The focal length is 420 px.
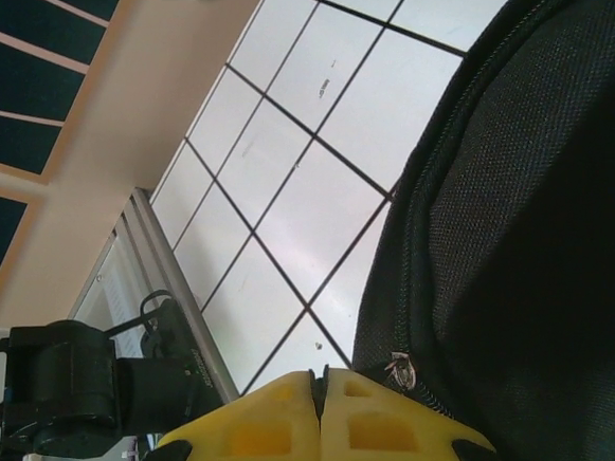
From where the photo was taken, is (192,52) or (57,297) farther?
(57,297)

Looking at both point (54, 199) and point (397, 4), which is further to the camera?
point (54, 199)

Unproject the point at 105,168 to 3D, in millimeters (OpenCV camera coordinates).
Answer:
(-265, -81, 549)

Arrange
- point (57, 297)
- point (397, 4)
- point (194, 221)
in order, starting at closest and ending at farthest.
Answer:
point (397, 4) → point (194, 221) → point (57, 297)

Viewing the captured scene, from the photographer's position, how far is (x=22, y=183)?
0.510 metres

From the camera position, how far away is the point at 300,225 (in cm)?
33.5

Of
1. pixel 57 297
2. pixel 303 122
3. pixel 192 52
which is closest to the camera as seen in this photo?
pixel 303 122

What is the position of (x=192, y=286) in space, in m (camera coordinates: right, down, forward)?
(-0.117, 0.057, 0.425)

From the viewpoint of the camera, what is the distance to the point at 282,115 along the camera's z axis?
0.387 metres

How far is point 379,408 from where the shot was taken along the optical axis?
0.071 m

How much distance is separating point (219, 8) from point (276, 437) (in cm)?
53.5

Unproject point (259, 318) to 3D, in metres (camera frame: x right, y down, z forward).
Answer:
(-0.039, 0.073, 0.341)

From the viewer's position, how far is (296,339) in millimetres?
308

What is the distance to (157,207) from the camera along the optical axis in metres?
0.524

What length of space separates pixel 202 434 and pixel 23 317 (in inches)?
26.96

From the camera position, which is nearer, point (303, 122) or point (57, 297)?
point (303, 122)

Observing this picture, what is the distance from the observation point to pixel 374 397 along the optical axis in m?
0.076

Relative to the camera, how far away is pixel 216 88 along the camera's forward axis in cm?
48.9

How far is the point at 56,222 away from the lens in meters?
0.557

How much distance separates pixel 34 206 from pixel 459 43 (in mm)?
524

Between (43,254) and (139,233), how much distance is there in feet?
0.500

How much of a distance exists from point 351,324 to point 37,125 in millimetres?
439

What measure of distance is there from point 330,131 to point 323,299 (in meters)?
0.134
